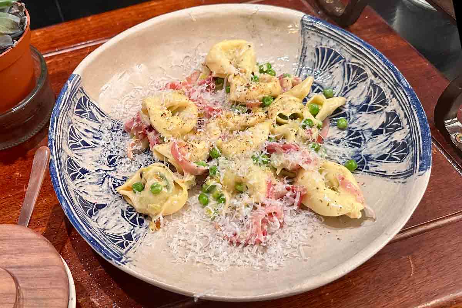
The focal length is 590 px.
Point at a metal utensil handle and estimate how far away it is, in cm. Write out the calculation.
Pixel: (34, 184)
Opposite edges: (22, 225), (45, 146)
Apparent size = sqrt((45 - 22)^2 + (225 - 146)^2) = 82 px
Real size: about 5.4 cm
Distance = focal length * real size / apparent size = 590 * 5.4 / 82 = 38.9 cm
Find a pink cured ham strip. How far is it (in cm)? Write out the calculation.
Pixel: (185, 161)
Opposite edges: (171, 147), (200, 174)
Apparent size = sqrt((200 - 171)^2 + (174 - 147)^2) = 40 px
Real size: about 2.7 cm
Distance = focal length * real size / apparent size = 590 * 2.7 / 40 = 39.8 cm
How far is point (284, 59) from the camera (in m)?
0.489
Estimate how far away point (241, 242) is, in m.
0.372
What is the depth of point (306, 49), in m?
0.484
